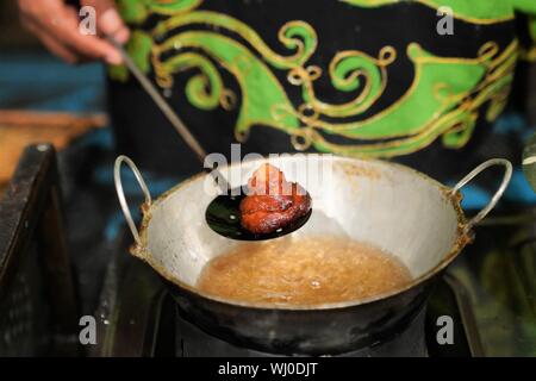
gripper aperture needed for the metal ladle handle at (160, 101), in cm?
1.1 centimetres
